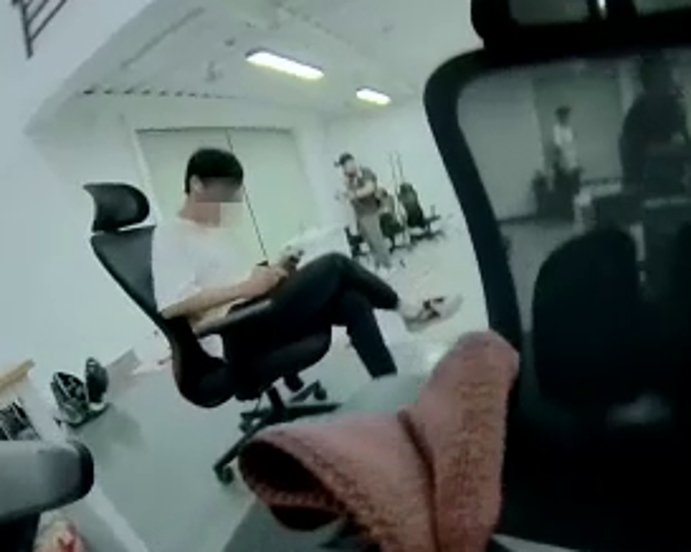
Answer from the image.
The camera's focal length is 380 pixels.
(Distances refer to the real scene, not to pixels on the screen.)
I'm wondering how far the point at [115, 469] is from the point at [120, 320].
201.0 centimeters
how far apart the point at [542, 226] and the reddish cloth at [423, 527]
42.8 centimeters
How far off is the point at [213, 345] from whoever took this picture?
131.6 centimeters
